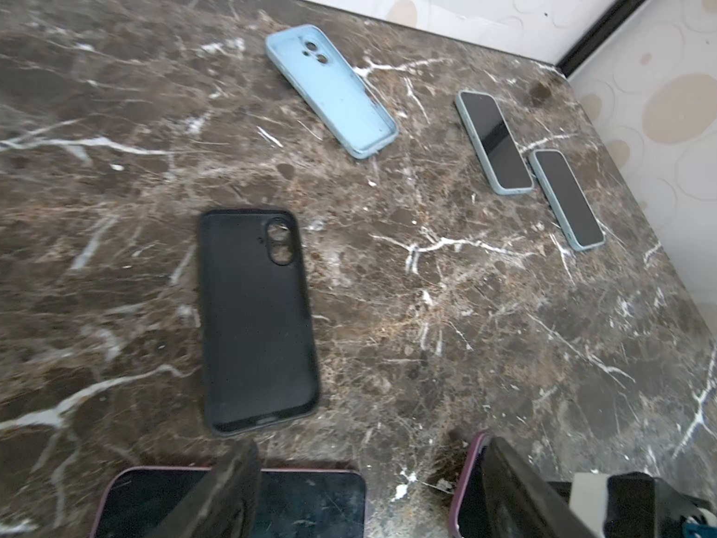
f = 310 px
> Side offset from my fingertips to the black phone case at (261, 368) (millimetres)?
Left: 73 mm
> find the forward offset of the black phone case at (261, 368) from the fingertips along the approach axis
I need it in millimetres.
106 mm
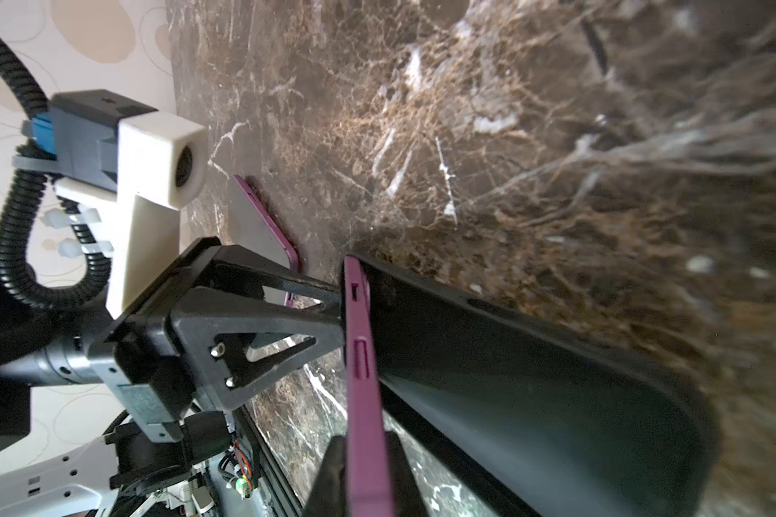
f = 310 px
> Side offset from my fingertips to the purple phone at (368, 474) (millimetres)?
Right: 1 mm
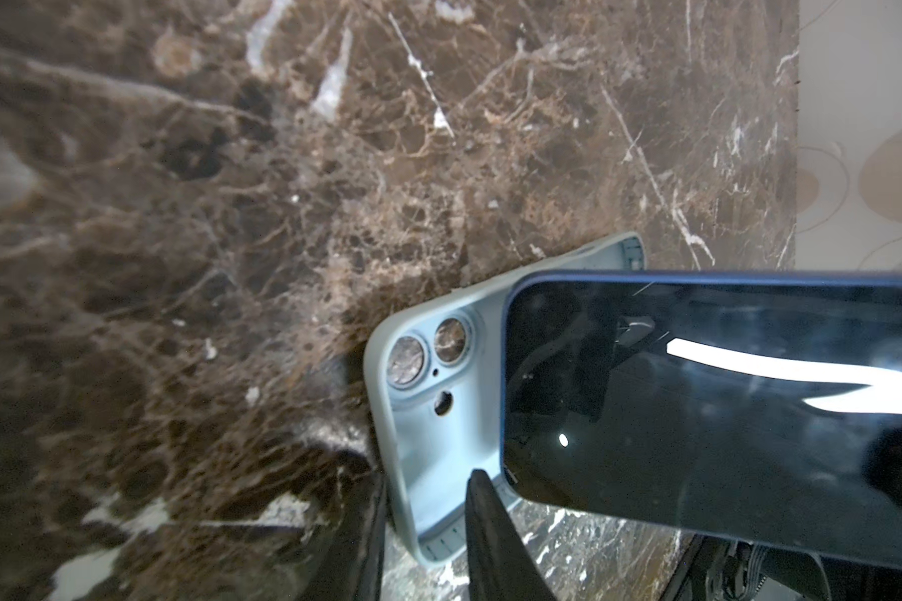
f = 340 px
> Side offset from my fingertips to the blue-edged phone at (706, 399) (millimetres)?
Right: 73 mm
